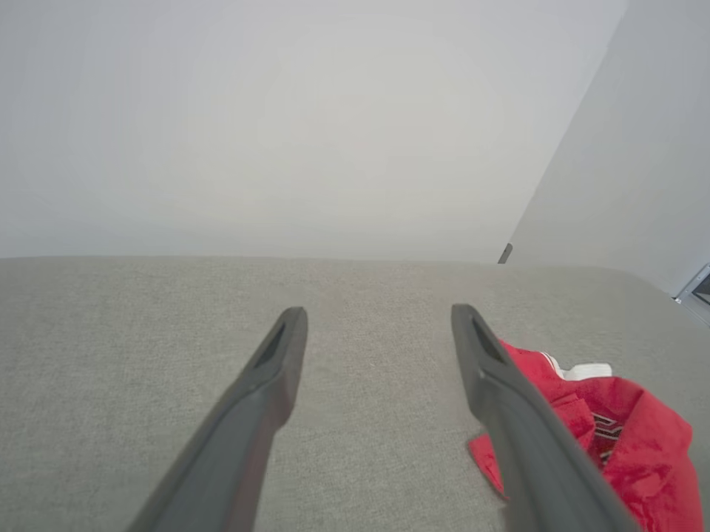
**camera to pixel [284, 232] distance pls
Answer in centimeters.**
66.8 cm

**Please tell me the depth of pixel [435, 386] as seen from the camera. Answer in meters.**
0.330 m

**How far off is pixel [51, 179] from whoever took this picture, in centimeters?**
53.2 cm

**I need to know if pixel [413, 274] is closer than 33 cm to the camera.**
no

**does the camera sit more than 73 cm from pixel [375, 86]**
no

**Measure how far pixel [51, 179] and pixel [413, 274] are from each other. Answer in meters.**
0.524 m

